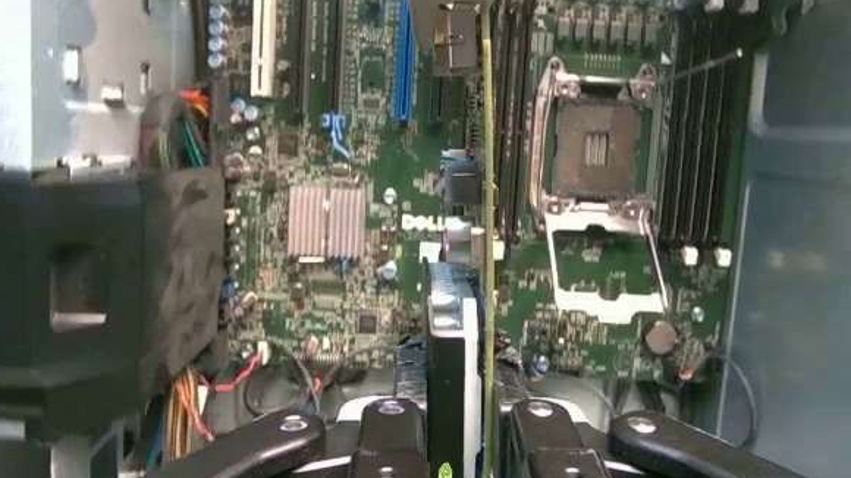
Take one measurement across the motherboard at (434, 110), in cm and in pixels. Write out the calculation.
True span ~ 31.2 cm
Edge pixels: (213, 103), (742, 122)
Span in pixels = sqrt((742 - 213)**2 + (122 - 103)**2) = 529 px
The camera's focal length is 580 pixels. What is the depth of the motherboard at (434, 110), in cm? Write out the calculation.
Depth = focal length * true span / span in pixels = 580 * 31.2 / 529 = 34.2 cm
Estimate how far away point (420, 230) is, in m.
0.349
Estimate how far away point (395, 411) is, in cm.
10.6
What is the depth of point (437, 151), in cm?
34.5
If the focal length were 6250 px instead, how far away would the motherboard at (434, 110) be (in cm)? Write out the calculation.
Depth = focal length * true span / span in pixels = 6250 * 31.2 / 529 = 368.6 cm
